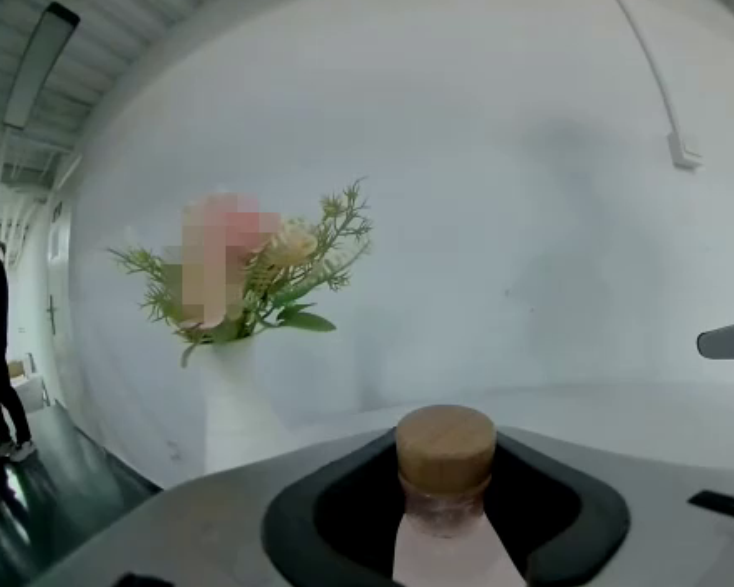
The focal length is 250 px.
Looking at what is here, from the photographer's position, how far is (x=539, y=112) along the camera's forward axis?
408mm

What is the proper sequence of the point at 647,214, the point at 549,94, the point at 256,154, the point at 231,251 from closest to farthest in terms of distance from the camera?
the point at 231,251 < the point at 647,214 < the point at 549,94 < the point at 256,154

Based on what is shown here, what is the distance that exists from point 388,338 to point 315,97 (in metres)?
0.635

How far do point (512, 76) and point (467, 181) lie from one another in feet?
1.008

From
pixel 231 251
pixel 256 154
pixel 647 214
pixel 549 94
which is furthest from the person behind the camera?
pixel 256 154

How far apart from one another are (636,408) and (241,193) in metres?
1.022

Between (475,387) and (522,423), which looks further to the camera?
(475,387)

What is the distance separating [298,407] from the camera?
62.7cm

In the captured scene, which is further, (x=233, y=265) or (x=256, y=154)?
(x=256, y=154)

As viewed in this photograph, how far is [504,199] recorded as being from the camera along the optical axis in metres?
0.448

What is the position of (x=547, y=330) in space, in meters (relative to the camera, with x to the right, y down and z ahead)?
(0.365, 0.075, 0.425)

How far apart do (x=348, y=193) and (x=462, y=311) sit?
361 millimetres

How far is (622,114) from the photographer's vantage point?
330mm

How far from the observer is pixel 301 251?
0.576 ft

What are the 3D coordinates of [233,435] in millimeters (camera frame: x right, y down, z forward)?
(-119, 116, 196)

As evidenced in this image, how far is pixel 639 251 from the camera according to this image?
0.342m

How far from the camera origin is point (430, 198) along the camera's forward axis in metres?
0.500

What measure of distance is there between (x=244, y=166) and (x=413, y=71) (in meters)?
0.494

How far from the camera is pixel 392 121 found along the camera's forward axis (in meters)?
0.521

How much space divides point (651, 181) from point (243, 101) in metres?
1.119

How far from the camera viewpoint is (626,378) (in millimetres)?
355

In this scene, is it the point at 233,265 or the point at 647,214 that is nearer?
the point at 233,265

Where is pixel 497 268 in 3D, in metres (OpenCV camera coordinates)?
(0.258, -0.054, 0.459)
